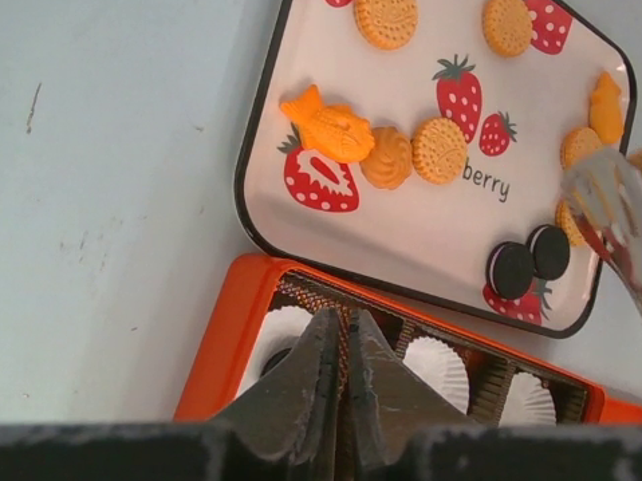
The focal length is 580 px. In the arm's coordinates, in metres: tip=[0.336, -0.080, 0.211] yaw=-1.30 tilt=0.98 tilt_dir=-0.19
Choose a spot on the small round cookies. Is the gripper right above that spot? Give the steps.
Small round cookies: at (386, 11)
Spot straight below the gripper: (148, 272)
Offset right in the picture ~ 0.150 m
Offset up in the picture ~ 0.166 m
Picture right, in the arm's axes = (cos(yaw), sin(yaw)) = (cos(-1.30), sin(-1.30)) = (0.267, -0.964)
Picture up, in the arm's axes = (-sin(yaw), cos(yaw)) = (0.964, 0.267)
Move = offset right * picture right + offset up * picture up = 0.150 * (0.267, -0.964) + 0.166 * (0.964, 0.267) = (0.200, -0.100) m
Target = tip + move = (0.336, -0.080) + (0.200, -0.100) = (0.536, -0.180) m
Distance to move = sqrt(0.200**2 + (-0.100)**2) = 0.224 m
Lined up (within 0.02 m)? 0.224 >= 0.02, so no
